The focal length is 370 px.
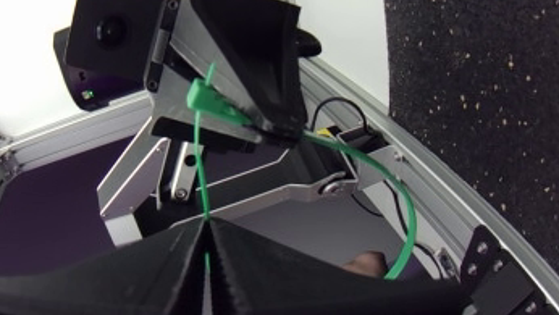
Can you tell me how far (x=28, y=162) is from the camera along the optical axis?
718 mm

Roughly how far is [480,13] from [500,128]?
0.354ft

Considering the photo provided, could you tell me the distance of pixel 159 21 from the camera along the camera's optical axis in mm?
158

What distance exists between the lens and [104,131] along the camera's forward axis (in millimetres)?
755

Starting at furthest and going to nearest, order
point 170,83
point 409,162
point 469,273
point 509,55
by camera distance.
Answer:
point 409,162 → point 469,273 → point 509,55 → point 170,83

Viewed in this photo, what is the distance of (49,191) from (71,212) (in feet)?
0.711

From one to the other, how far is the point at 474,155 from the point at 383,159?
0.150 metres

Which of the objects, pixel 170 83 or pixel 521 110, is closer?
pixel 170 83

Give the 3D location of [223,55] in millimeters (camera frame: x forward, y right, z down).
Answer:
(103, -16, -29)

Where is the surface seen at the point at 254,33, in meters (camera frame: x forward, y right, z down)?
(0.140, -0.009, -0.049)

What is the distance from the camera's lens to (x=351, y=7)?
52.5 centimetres

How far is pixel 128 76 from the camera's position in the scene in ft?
0.548

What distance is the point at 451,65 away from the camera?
352 millimetres

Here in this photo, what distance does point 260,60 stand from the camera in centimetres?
14.0

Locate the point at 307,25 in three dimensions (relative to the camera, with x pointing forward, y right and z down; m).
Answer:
(0.726, 0.065, -0.271)

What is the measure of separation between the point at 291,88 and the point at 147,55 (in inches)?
3.56

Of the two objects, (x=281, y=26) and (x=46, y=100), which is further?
(x=46, y=100)

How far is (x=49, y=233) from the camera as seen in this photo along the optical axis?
1337mm

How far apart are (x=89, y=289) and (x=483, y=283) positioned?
394 millimetres

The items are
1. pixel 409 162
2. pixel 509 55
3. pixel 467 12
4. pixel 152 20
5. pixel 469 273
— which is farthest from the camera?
pixel 409 162

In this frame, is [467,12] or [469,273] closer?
[467,12]

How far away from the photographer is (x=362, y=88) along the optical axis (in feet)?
1.962

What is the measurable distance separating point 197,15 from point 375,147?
0.418 meters
